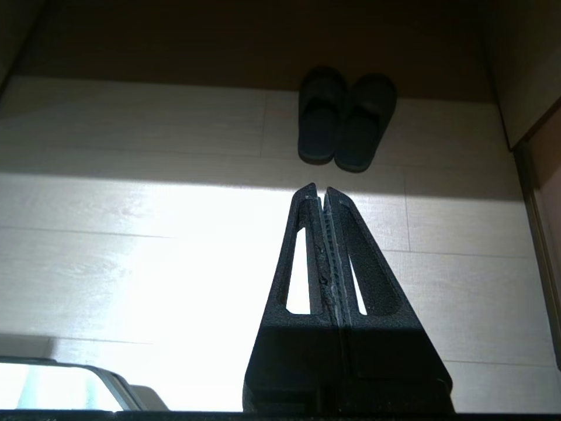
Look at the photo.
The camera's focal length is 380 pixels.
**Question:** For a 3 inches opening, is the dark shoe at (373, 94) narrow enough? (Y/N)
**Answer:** N

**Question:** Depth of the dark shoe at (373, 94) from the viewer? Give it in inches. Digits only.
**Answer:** 33

